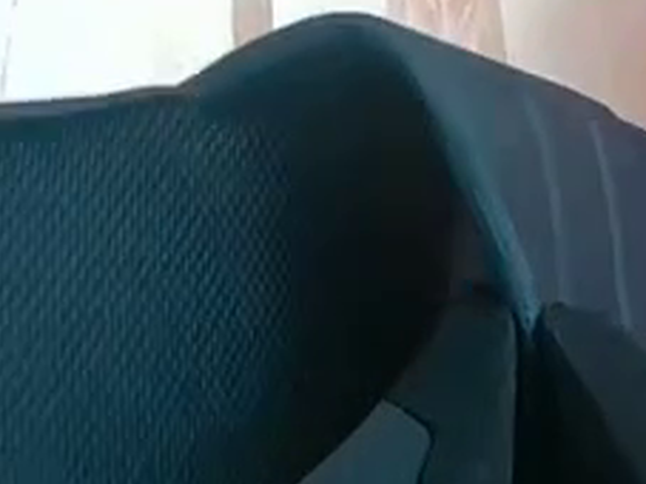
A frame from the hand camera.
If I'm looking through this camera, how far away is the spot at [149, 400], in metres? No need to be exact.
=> 0.14 m
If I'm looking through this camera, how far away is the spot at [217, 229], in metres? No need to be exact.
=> 0.14 m
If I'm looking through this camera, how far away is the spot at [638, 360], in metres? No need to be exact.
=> 0.08 m
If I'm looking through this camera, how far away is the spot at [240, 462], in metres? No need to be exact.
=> 0.14 m
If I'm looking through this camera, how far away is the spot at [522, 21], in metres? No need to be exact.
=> 0.35 m
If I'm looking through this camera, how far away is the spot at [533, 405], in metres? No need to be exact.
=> 0.09 m
